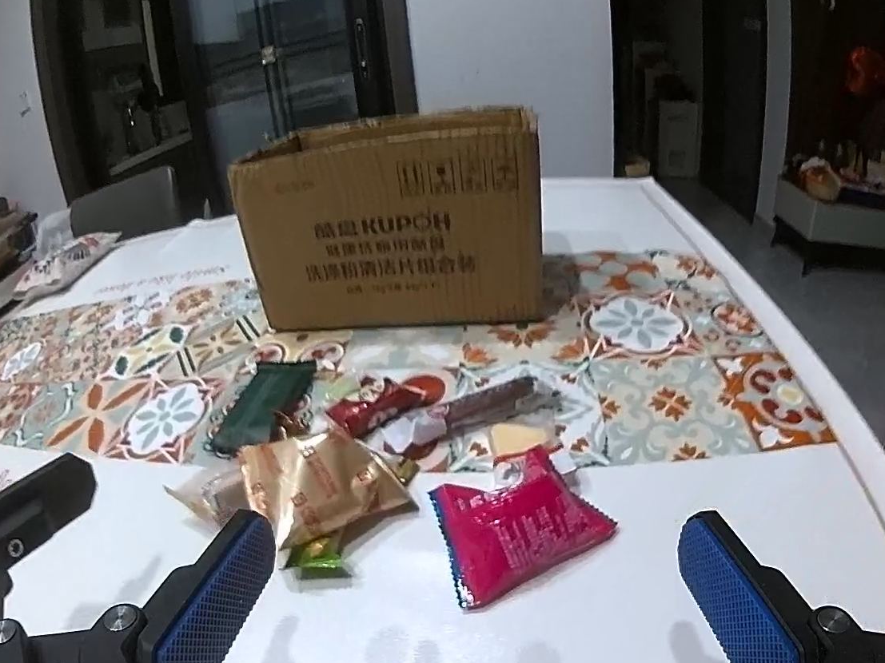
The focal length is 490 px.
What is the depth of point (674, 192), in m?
2.996
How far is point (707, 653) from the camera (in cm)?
16.6
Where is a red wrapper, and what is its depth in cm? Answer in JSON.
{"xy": [386, 404], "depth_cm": 29.5}
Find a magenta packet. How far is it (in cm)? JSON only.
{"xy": [518, 528], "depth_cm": 20.1}
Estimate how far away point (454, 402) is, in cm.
28.5
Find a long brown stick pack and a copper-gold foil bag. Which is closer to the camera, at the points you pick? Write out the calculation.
Long brown stick pack: pixel (494, 404), depth ≈ 28.7 cm
Copper-gold foil bag: pixel (318, 480), depth ≈ 21.9 cm
Comparison: 21.9 < 28.7
Answer: copper-gold foil bag
